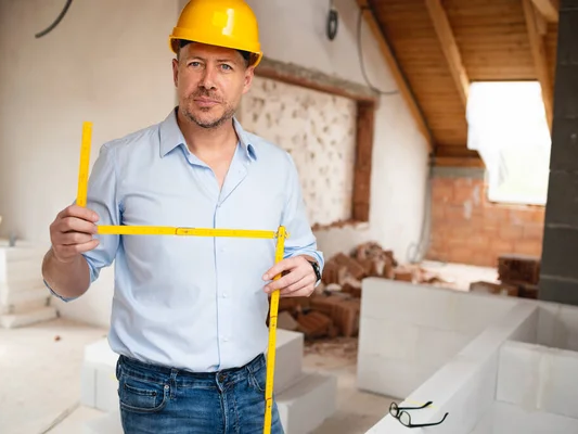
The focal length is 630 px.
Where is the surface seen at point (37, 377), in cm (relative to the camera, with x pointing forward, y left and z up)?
(379, 151, -96)

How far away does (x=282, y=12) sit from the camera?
551cm

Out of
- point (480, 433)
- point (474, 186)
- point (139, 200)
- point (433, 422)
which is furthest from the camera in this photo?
point (474, 186)

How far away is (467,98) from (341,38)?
2.10 meters

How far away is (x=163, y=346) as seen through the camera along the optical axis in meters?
1.35

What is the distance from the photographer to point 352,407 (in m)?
3.58

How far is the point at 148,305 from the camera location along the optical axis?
1.37 m

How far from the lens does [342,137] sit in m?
7.17

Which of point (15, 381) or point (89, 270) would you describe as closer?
point (89, 270)

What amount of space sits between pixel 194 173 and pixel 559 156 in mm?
2910

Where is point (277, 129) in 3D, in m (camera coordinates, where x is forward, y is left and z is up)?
(5.92, 0.11, 0.82)

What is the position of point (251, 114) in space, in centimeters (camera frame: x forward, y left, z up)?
(548, 33, 89)

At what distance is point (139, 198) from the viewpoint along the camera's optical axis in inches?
54.3

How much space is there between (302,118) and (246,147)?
4895 mm

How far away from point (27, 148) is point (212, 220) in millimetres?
4326

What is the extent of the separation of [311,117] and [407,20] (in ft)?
5.24

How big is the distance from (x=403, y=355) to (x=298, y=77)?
3.08 metres

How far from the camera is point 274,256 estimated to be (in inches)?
58.9

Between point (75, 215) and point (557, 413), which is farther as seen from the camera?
point (557, 413)

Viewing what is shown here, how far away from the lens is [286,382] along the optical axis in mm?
3262

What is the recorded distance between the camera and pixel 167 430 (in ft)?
4.48

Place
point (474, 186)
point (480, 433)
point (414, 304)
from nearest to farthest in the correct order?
point (480, 433), point (414, 304), point (474, 186)

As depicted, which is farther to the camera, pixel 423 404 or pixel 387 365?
pixel 387 365
